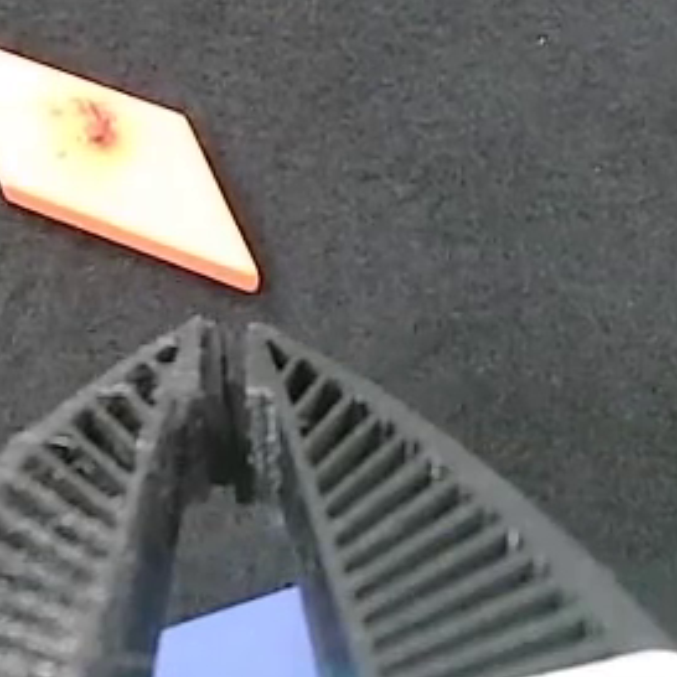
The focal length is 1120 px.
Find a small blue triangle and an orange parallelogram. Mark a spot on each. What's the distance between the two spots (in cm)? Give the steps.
Small blue triangle: pixel (249, 673), depth: about 16.0 cm
Orange parallelogram: pixel (100, 159), depth: about 20.0 cm
Gap across the image: about 8.0 cm
Depth gap = 20.0 - 16.0 = 4.0 cm
Total distance = sqrt(gap across the image^2 + depth gap^2) = sqrt(8.0^2 + 4.0^2) = 8.9 cm
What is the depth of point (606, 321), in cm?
20.1
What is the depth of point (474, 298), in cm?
20.2
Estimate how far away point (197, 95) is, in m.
0.22
